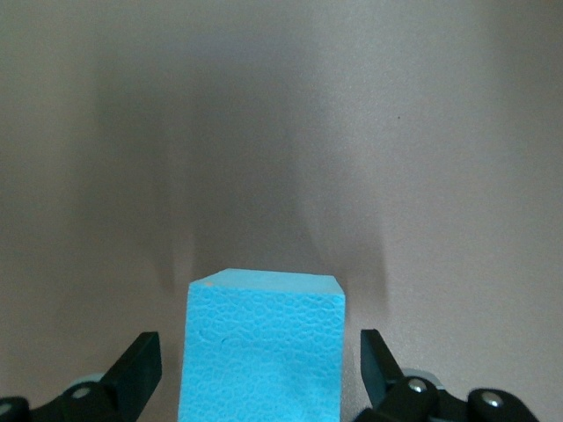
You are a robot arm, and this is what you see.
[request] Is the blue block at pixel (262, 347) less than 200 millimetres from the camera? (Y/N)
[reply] Y
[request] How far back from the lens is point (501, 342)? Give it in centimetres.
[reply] Maybe 17.5 centimetres.
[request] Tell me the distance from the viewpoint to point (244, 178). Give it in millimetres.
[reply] 194 millimetres from the camera.
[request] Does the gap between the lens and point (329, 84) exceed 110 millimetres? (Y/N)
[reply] Y
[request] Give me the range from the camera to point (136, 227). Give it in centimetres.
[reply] 19.6 centimetres, roughly.
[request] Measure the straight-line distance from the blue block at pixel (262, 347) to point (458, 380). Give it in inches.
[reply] 4.6 inches or so.
